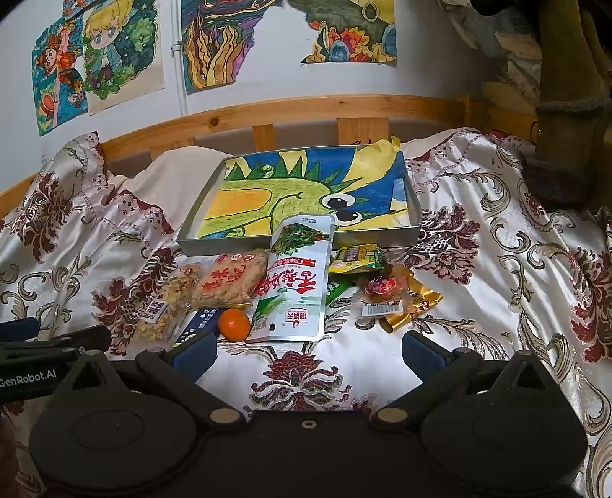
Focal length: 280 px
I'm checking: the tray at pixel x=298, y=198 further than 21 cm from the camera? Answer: yes
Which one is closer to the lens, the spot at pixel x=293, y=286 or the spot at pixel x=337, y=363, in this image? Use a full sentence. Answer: Comparing the spot at pixel x=293, y=286 and the spot at pixel x=337, y=363, the smaller distance from the camera belongs to the spot at pixel x=337, y=363.
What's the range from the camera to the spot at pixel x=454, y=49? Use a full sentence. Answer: The range from the camera to the spot at pixel x=454, y=49 is 51.9 cm.
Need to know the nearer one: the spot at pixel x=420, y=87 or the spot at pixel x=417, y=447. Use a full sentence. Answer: Comparing how far the spot at pixel x=420, y=87 and the spot at pixel x=417, y=447 are from the camera, the nearer is the spot at pixel x=417, y=447.
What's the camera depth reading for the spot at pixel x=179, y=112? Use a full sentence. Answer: In this image, the depth of the spot at pixel x=179, y=112 is roughly 58.7 cm.
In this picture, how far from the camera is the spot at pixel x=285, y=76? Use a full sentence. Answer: The spot at pixel x=285, y=76 has a depth from the camera of 57.0 cm.
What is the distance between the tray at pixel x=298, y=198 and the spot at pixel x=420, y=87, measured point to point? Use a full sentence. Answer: The segment joining the tray at pixel x=298, y=198 and the spot at pixel x=420, y=87 has a length of 46.3 cm.
